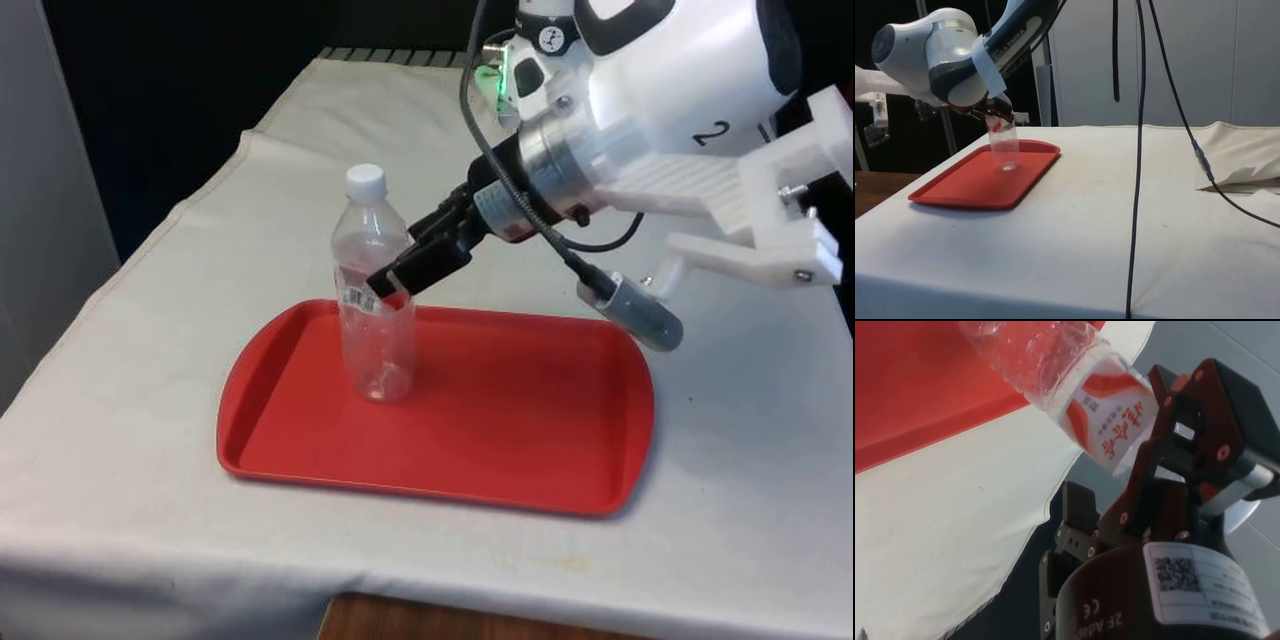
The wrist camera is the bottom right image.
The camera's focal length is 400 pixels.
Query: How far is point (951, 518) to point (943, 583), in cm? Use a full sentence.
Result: Going straight from point (951, 518) to point (943, 583) covers 22.0 cm.
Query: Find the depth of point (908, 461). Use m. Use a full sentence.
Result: The camera is separated from point (908, 461) by 0.362 m.
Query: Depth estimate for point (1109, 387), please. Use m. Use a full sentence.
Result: Relative to the camera, point (1109, 387) sits at a depth of 0.231 m.
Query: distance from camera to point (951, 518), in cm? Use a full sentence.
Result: From where the picture was taken, point (951, 518) is about 52.6 cm away.
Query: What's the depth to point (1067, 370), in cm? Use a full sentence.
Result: In camera coordinates, point (1067, 370) has a depth of 23.9 cm.
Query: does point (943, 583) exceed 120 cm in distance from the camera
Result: no
